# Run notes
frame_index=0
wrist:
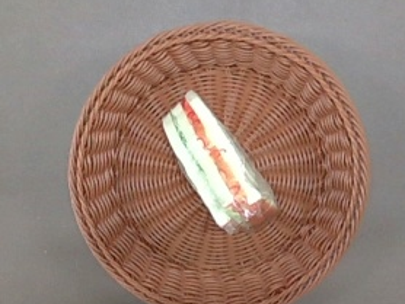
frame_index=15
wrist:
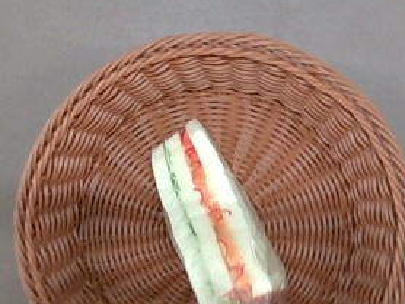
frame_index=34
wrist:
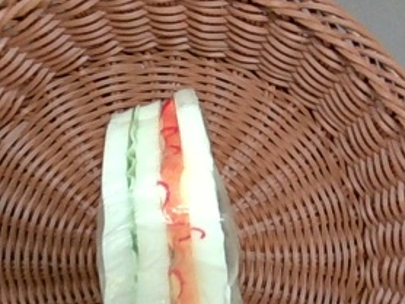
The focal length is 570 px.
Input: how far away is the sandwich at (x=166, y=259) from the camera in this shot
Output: 21 cm
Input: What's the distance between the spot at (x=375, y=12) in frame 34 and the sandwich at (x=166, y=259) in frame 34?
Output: 19 cm
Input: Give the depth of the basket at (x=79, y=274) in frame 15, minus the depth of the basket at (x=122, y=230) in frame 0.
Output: -14 cm
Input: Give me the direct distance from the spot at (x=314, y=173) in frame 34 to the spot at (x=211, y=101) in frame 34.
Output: 7 cm
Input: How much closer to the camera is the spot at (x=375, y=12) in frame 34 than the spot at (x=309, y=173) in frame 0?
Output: 27 cm
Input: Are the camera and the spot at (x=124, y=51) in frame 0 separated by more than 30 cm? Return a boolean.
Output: true
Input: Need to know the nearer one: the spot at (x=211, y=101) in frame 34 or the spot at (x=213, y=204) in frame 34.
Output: the spot at (x=213, y=204) in frame 34
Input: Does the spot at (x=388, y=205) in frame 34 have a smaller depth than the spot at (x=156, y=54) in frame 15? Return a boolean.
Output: true
